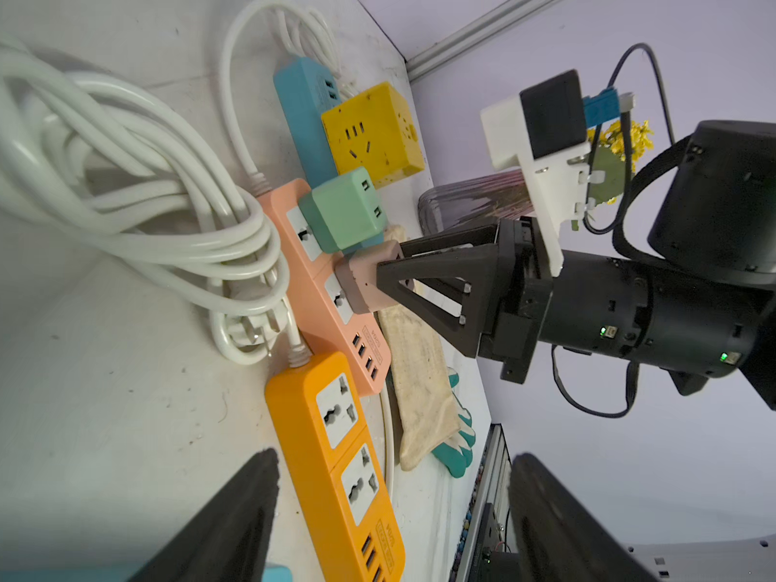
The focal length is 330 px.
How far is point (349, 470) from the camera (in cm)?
20.8
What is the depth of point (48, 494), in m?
0.114
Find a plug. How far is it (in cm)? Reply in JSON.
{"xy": [361, 285], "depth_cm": 23.9}
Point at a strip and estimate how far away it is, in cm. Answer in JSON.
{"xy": [314, 303], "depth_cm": 22.3}
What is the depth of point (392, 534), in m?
0.234
